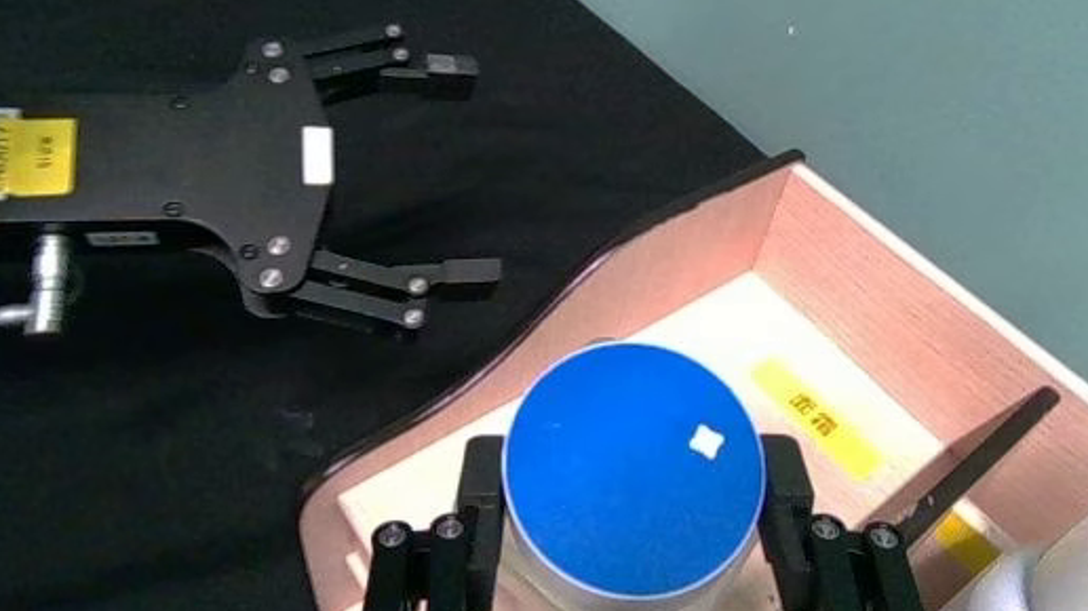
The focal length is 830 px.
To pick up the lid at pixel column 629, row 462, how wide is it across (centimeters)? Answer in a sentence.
To grasp the lid at pixel column 629, row 462, the gripper must open about 4.6 centimetres.
